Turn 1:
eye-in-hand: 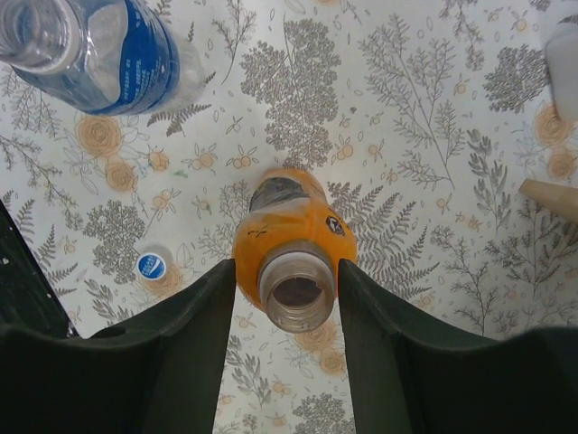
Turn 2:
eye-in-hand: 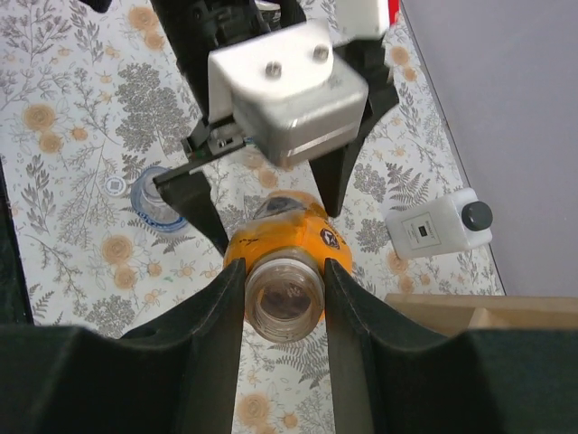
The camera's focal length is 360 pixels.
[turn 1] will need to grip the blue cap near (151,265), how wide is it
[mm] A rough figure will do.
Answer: The blue cap near (151,265) has a width of 28 millimeters.
